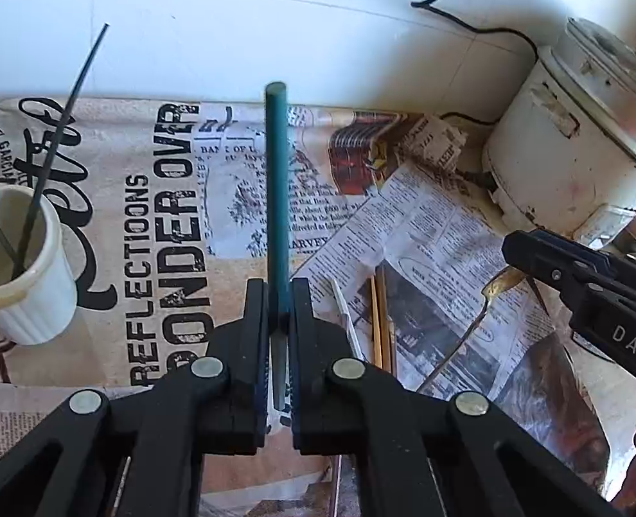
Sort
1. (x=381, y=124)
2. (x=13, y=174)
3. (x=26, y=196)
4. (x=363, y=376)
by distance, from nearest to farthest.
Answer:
(x=363, y=376) → (x=26, y=196) → (x=13, y=174) → (x=381, y=124)

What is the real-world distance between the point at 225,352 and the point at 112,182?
0.328 meters

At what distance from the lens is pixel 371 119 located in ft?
1.488

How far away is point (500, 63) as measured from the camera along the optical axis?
466mm

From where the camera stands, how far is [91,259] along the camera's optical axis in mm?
300

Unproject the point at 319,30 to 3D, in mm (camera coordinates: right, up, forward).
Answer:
(6, 231, 356)

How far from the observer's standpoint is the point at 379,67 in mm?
419

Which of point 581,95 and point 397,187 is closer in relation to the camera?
point 581,95

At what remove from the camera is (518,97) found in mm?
462

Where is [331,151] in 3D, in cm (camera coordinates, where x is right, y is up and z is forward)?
(1.7, 13.1, 47.4)

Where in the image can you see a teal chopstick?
(278,189)

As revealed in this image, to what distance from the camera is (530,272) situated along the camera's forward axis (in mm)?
167

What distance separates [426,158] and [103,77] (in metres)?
0.401

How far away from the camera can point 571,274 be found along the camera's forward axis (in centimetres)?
14.5

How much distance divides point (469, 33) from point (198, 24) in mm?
326

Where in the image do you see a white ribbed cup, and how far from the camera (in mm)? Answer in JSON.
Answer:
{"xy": [7, 270], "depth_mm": 227}

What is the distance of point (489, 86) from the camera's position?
497mm

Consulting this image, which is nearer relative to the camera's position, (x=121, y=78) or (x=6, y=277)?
(x=6, y=277)

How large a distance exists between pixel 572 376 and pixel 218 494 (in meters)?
0.379
